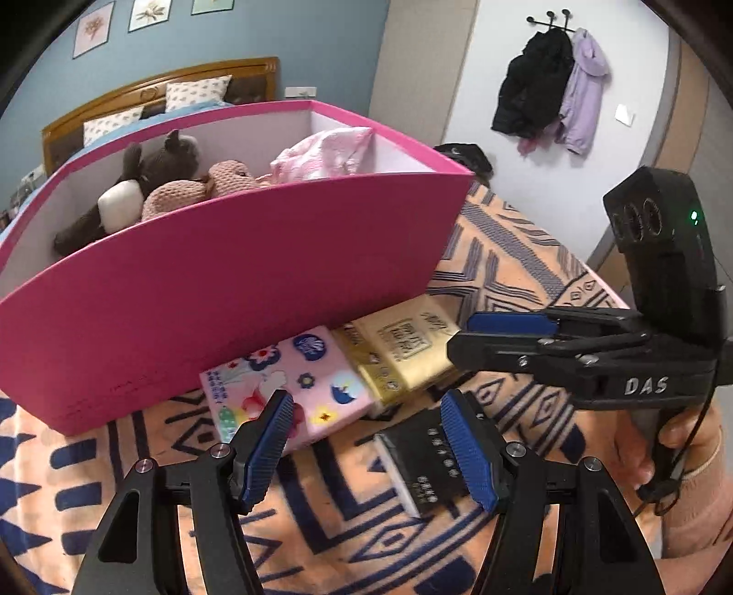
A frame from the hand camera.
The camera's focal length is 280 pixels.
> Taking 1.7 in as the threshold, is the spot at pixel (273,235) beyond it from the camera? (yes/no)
Yes.
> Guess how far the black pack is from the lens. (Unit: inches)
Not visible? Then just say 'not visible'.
4.7
